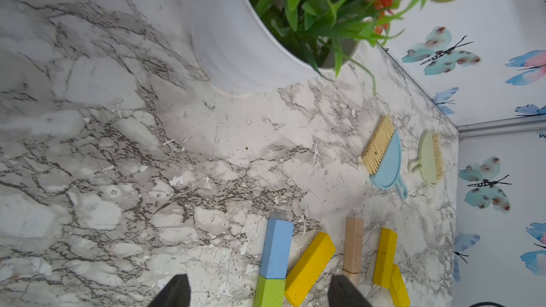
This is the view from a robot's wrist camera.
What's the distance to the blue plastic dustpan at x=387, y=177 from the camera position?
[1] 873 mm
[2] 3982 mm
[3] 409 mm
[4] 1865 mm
[3] 409 mm
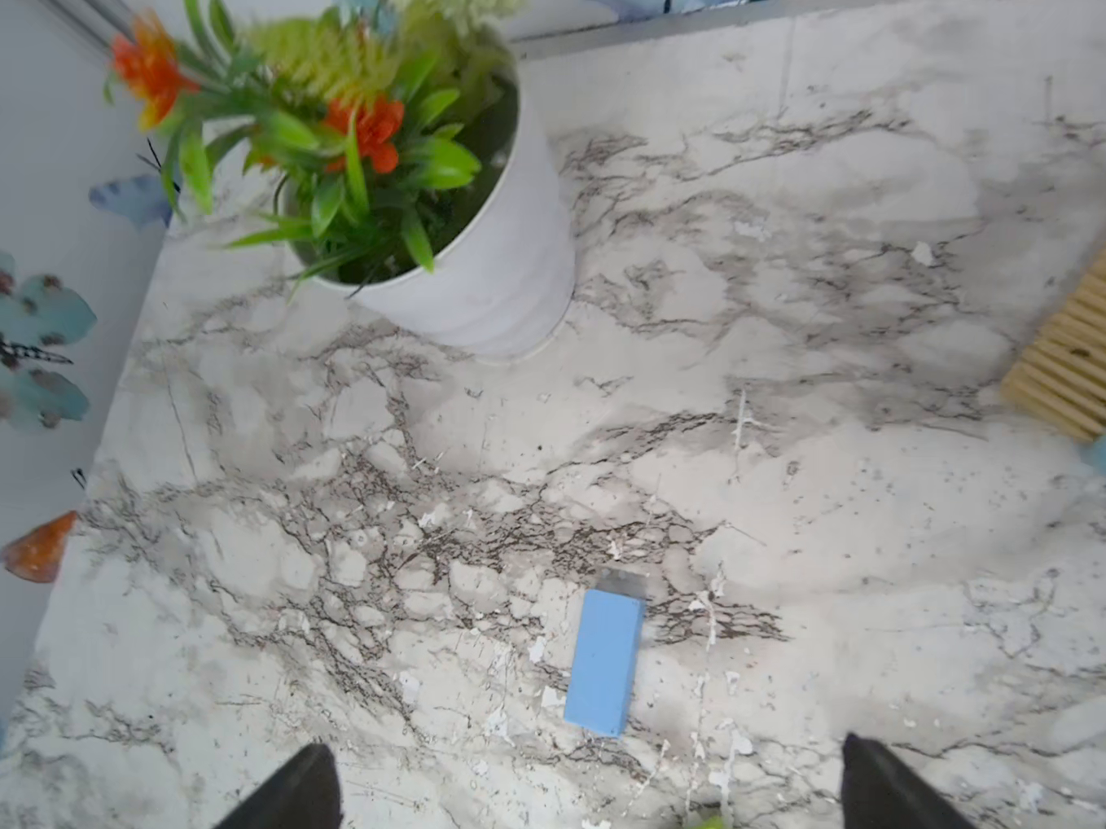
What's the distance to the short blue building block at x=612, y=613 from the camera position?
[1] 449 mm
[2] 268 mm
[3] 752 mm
[2] 268 mm
